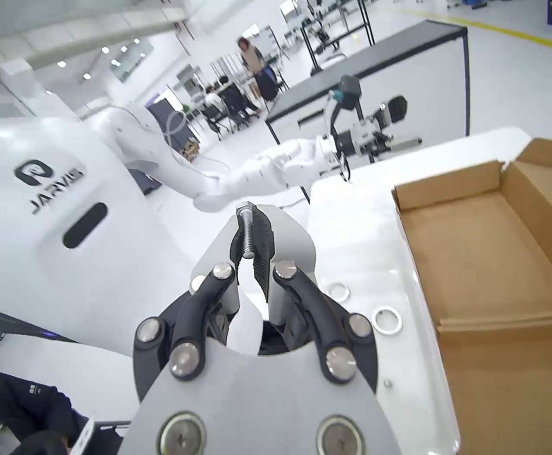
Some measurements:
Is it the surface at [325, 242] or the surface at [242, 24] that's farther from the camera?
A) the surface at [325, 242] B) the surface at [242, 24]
B)
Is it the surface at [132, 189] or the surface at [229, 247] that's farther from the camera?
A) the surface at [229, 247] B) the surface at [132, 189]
B)
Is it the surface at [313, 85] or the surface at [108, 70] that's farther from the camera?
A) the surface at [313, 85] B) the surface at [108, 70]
B)
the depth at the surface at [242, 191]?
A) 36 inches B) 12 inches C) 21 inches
C)
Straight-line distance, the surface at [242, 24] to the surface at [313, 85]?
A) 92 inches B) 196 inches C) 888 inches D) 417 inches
B)
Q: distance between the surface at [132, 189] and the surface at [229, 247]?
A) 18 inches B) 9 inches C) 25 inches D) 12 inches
D)
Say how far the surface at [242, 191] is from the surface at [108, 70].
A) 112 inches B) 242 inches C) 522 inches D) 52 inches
B)
